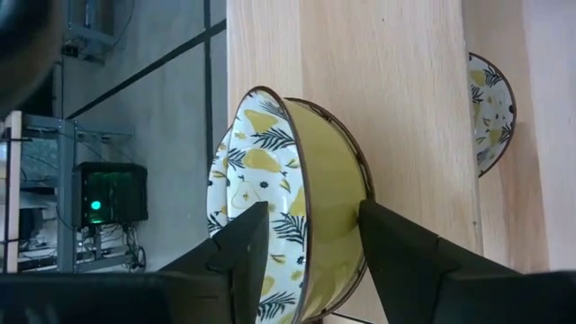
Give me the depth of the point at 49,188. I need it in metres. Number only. 2.68
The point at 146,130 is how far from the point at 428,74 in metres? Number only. 2.85
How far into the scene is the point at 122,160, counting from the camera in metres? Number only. 2.94
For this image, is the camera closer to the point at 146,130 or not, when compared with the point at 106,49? yes
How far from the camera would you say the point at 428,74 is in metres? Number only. 0.16
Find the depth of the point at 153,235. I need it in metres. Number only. 2.47
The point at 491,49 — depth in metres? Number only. 0.27
